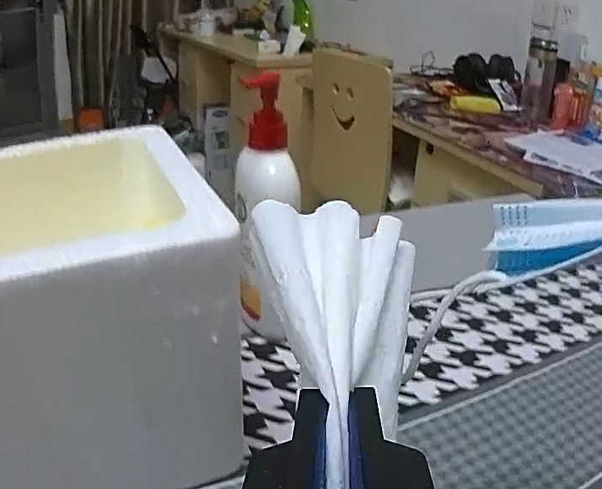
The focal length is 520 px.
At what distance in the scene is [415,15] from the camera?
1.826 meters

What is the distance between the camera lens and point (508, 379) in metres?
0.372

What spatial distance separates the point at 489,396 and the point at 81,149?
0.335 m

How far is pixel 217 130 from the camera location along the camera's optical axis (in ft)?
8.499

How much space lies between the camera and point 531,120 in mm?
1182

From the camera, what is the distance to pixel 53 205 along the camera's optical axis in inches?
12.79

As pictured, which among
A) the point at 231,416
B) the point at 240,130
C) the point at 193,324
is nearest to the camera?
the point at 193,324

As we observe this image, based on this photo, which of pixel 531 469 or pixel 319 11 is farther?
pixel 319 11

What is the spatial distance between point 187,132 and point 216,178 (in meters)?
0.288

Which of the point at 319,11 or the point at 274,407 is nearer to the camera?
the point at 274,407

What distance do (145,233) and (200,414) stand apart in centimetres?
10.1

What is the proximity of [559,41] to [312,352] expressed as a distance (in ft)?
4.667

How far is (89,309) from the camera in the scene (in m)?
0.198

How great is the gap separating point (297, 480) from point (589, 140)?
1.250 meters

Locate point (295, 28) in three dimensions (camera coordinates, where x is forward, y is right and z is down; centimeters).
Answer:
(187.6, -2.7, -82.3)

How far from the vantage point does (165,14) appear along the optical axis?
338.8 cm

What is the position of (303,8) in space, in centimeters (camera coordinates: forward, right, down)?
(250.1, 0.0, -121.6)

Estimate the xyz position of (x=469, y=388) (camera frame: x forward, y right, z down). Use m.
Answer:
(0.365, 0.125, 0.107)

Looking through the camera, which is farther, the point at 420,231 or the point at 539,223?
the point at 420,231

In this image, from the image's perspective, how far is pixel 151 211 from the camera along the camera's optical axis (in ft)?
1.029

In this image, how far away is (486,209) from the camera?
0.665m

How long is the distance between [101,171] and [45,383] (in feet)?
0.565

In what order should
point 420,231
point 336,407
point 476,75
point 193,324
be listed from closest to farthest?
point 336,407 → point 193,324 → point 420,231 → point 476,75
